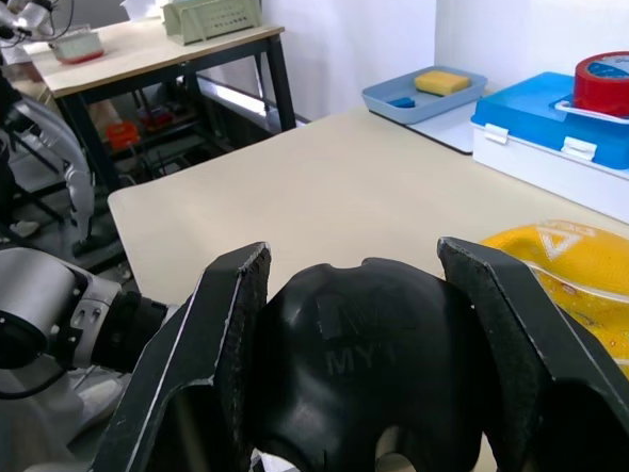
Query: Distance of the spot at pixel x=11, y=265 relative to the spot at pixel x=578, y=109?
A) 638 mm B) 1373 mm
Result: A) 638 mm
Query: Tell me the distance from the viewpoint to the spot at pixel x=419, y=465.
A) 25 mm B) 98 mm C) 40 mm D) 63 mm
Result: D) 63 mm
Query: Estimate the distance that separates the spot at pixel x=15, y=329 and the ball at x=580, y=278.
A) 1220 mm B) 561 mm C) 381 mm D) 828 mm
Result: C) 381 mm
